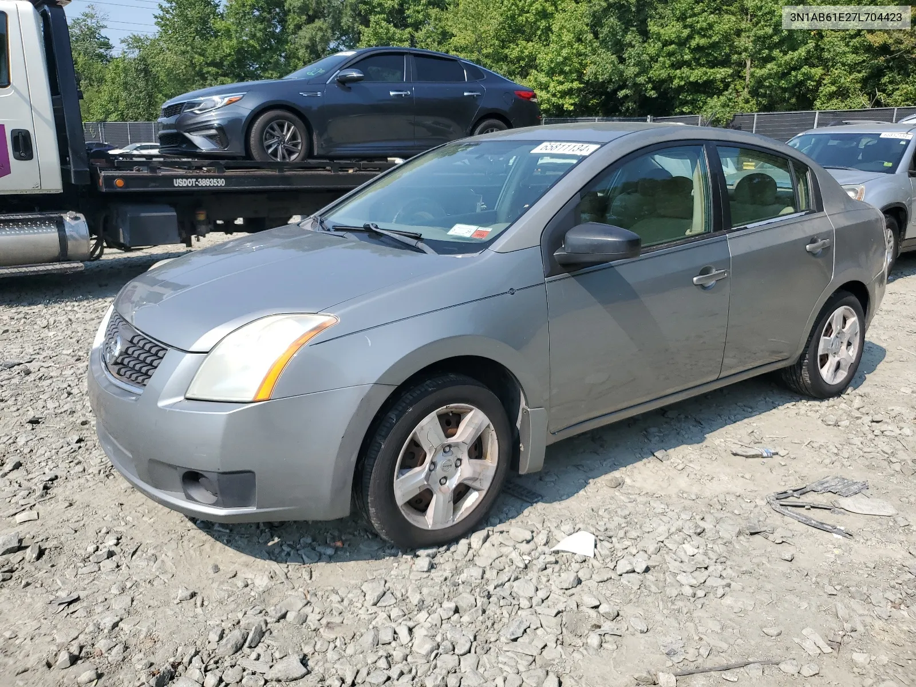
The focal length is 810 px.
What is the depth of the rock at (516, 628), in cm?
286.1
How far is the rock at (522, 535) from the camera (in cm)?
345.3
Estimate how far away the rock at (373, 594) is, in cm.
305.9
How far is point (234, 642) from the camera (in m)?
2.744
